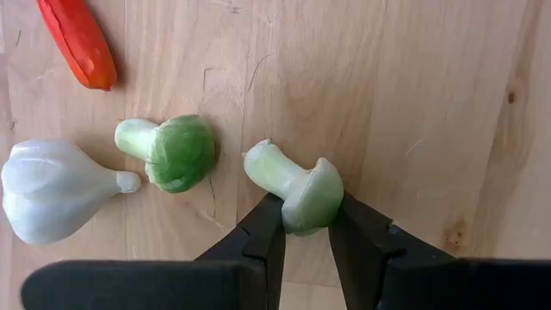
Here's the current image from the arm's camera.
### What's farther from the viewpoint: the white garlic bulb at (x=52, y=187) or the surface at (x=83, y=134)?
the surface at (x=83, y=134)

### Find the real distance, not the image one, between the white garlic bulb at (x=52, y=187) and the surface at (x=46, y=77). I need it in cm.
about 4.8 cm

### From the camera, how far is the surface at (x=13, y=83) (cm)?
about 10.7 cm

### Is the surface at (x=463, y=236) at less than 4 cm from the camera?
no

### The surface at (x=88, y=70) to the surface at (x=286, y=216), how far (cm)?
about 8.3 cm

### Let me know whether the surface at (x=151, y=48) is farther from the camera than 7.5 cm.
yes

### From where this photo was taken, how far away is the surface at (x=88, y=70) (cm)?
about 9.5 cm

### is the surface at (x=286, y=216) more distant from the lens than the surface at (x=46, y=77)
no

